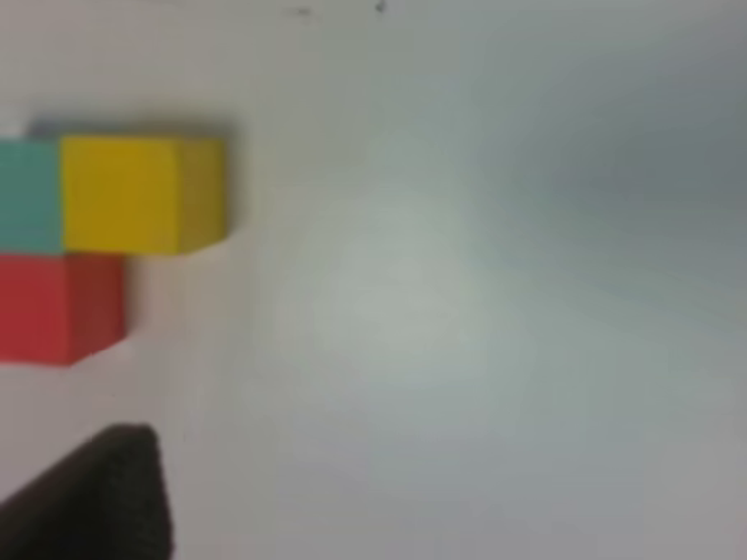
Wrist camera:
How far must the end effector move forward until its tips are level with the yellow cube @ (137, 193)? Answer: It's 173 millimeters.
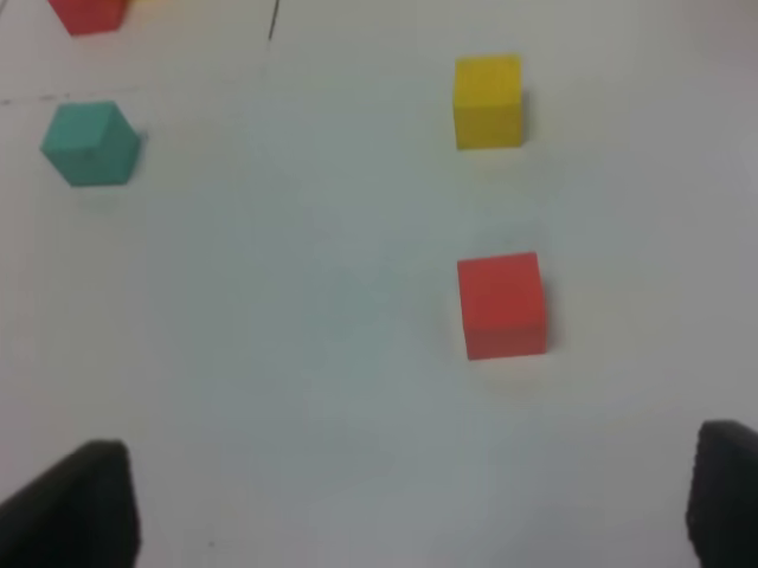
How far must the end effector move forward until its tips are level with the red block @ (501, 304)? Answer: It's 220 millimeters.
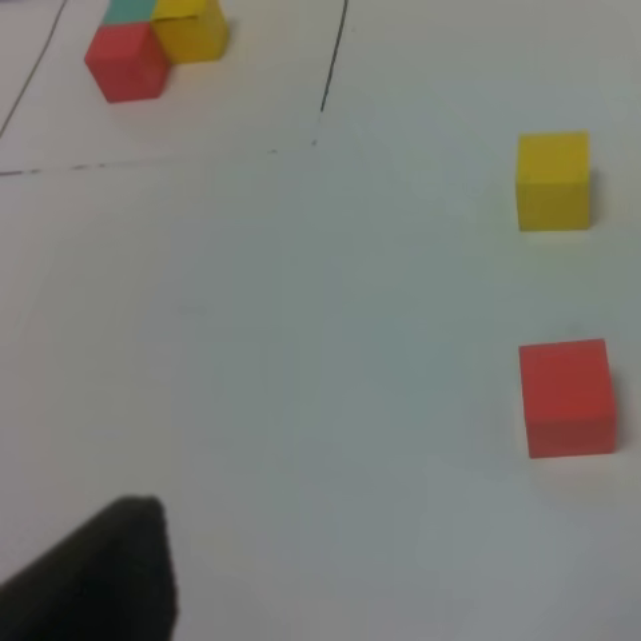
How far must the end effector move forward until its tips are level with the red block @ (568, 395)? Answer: It's 223 millimeters.
